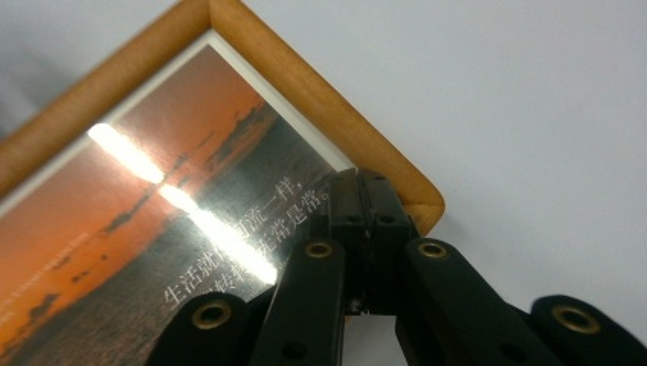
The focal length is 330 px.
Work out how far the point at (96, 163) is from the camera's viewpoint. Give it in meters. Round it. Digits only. 0.10
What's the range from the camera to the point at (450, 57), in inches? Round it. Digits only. 8
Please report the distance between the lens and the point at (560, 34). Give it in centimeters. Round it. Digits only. 21
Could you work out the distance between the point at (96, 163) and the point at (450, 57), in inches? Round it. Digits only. 8
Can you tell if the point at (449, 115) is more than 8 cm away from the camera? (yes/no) yes
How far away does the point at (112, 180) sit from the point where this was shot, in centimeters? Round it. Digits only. 10
